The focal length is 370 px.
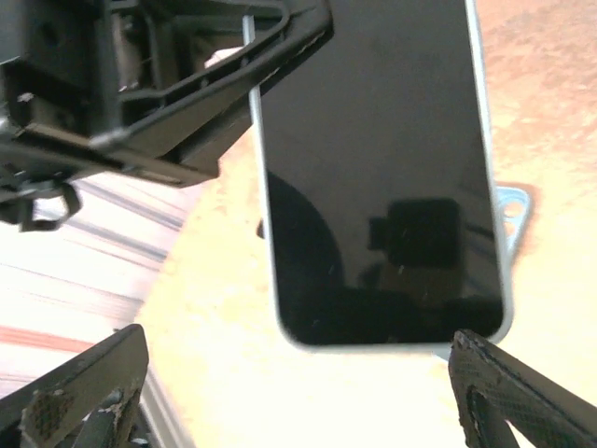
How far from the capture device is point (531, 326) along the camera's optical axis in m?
0.259

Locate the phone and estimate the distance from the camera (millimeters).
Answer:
[382,169], 116 millimeters

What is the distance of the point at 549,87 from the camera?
0.317m

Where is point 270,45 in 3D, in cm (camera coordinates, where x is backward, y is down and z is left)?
(-12.4, -6.0, 0.9)

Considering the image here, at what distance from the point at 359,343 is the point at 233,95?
0.307 ft

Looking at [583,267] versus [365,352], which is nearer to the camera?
[365,352]

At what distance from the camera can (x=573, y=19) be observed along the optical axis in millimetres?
327

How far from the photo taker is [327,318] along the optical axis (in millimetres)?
119

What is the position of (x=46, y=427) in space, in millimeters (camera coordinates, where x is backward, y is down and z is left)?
(-60, 34, 41)

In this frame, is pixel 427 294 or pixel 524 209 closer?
pixel 427 294

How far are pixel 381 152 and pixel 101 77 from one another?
9.6cm

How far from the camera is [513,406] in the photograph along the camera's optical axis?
0.069 m

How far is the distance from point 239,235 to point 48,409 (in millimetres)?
507

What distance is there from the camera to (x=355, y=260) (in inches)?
4.60

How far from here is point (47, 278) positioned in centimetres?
66.2

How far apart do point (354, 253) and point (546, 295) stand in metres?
0.219

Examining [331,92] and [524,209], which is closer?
[331,92]

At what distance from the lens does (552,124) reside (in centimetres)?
30.3
